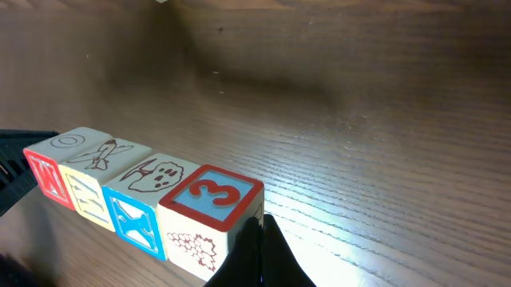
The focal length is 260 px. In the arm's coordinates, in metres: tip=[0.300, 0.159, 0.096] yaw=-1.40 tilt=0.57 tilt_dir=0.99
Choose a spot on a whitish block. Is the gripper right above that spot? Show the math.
Whitish block: at (133, 191)
Where the gripper would land: (315, 183)
Error right in the image ~ -0.046 m
Error up in the image ~ 0.015 m, after correcting for the viewing angle (in raw pixels, the point is below the landing spot)
Image right, in the arm's axes = (cos(yaw), sin(yaw)) = (cos(-1.40), sin(-1.40)) = (0.170, -0.985)
Image up, in the arm's axes = (-sin(yaw), cos(yaw)) = (0.985, 0.170)
Move = error right * image right + error up * image up = -0.046 * (0.170, -0.985) + 0.015 * (0.985, 0.170) = (0.007, 0.048) m
New position = tip + move = (0.300, 0.159) + (0.007, 0.048) = (0.307, 0.207) m
Length of the move = sqrt(0.007**2 + 0.048**2) = 0.049 m
Lined up (within 0.02 m)? 0.049 >= 0.02, so no
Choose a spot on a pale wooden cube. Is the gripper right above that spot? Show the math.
Pale wooden cube: at (206, 208)
Where the gripper would land: (315, 183)
Error right in the image ~ -0.013 m
Error up in the image ~ 0.011 m, after correcting for the viewing angle (in raw pixels, the point is below the landing spot)
Image right, in the arm's axes = (cos(yaw), sin(yaw)) = (cos(-1.40), sin(-1.40)) = (0.170, -0.985)
Image up, in the arm's axes = (-sin(yaw), cos(yaw)) = (0.985, 0.170)
Move = error right * image right + error up * image up = -0.013 * (0.170, -0.985) + 0.011 * (0.985, 0.170) = (0.009, 0.015) m
New position = tip + move = (0.300, 0.159) + (0.009, 0.015) = (0.309, 0.174) m
Length of the move = sqrt(0.009**2 + 0.015**2) = 0.017 m
Lined up (within 0.02 m)? 0.017 < 0.02, so yes
